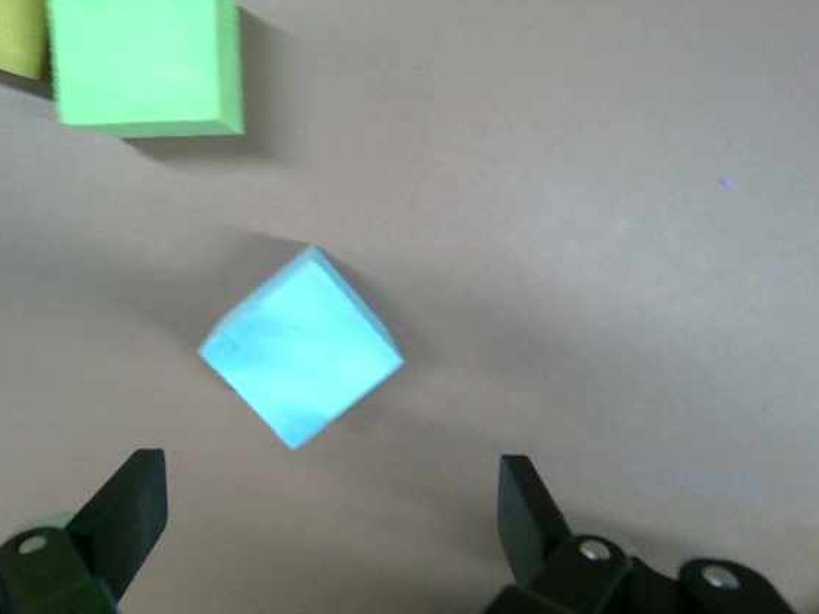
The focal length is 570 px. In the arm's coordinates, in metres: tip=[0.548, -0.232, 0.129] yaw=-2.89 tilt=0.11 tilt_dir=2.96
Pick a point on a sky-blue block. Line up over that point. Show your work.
Sky-blue block: at (300, 350)
Going straight down, the gripper lands at: (326, 392)
Error right in the image ≈ -0.011 m
Error up in the image ≈ 0.019 m
Image right, in the arm's axes = (cos(yaw), sin(yaw)) = (cos(-2.89), sin(-2.89)) = (-0.969, -0.249)
Image up, in the arm's axes = (-sin(yaw), cos(yaw)) = (0.249, -0.969)
Move = error right × image right + error up × image up = -0.011 × (-0.969, -0.249) + 0.019 × (0.249, -0.969) = (0.015, -0.016) m
Goal = tip + move = (0.548, -0.232) + (0.015, -0.016) = (0.563, -0.248) m
Length of the move = √(0.015² + (-0.016)²) = 0.022 m
Lined up already (within 0.02 m)? 0.022 ≥ 0.02, so no
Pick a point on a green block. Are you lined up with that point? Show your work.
Green block: at (145, 28)
Going straight down, the gripper lands at: (326, 392)
Error right in the image ≈ -0.063 m
Error up in the image ≈ 0.146 m
Image right, in the arm's axes = (cos(yaw), sin(yaw)) = (cos(-2.89), sin(-2.89)) = (-0.969, -0.249)
Image up, in the arm's axes = (-sin(yaw), cos(yaw)) = (0.249, -0.969)
Move = error right × image right + error up × image up = -0.063 × (-0.969, -0.249) + 0.146 × (0.249, -0.969) = (0.097, -0.126) m
Goal = tip + move = (0.548, -0.232) + (0.097, -0.126) = (0.645, -0.358) m
Length of the move = √(0.097² + (-0.126)²) = 0.159 m
Lined up (within 0.02 m)? 0.159 ≥ 0.02, so no
